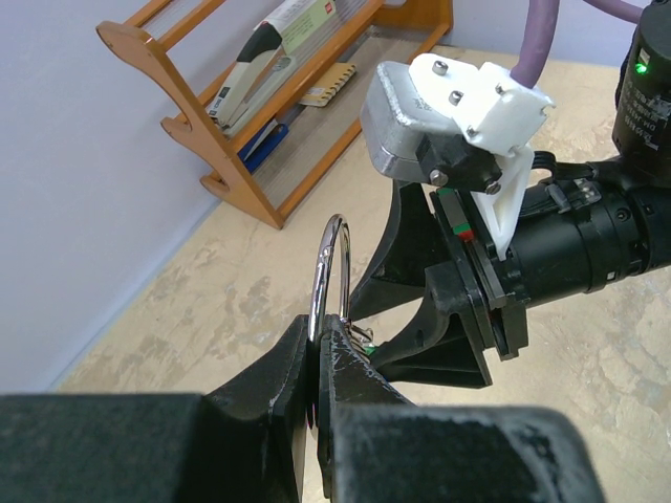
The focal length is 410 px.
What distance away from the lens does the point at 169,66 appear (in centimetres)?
38.3

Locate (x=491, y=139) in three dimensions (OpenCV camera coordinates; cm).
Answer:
(4.4, -3.4, 12.0)

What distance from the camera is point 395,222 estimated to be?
0.713 feet

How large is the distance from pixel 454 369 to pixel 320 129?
0.563m

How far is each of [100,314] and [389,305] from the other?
0.558m

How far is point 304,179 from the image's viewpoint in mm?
619

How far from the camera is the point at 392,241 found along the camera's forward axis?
8.81 inches

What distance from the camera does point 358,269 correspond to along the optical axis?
0.529 metres

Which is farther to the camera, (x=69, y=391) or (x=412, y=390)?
(x=69, y=391)

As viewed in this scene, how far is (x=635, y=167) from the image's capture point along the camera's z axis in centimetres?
15.7

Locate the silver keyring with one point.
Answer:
(325, 272)

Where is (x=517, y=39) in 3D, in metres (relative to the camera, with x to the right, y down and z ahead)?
(0.282, -0.345, 0.645)

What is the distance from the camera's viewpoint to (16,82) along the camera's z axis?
18.26 inches

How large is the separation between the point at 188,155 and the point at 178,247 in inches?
5.90

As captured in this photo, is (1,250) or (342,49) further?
(342,49)

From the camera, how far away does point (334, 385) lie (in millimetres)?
85

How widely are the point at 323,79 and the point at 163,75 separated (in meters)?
0.412

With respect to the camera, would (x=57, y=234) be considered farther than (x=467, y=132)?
Yes
